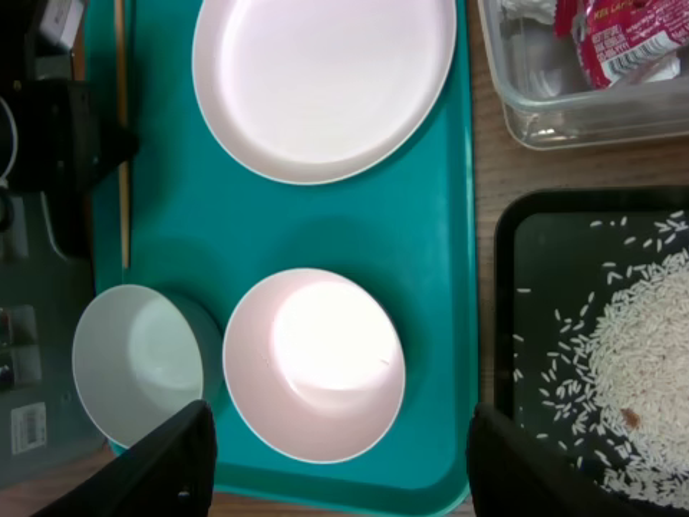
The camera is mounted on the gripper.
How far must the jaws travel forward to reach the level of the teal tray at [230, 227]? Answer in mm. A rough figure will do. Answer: 259 mm.
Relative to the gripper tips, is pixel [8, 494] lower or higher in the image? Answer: Lower.
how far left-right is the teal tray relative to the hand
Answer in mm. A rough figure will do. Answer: 84 mm to the left.
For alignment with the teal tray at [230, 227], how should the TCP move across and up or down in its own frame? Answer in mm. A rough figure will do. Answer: 84 mm to the left, 56 mm down.
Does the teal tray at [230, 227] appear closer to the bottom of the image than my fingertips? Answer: No.
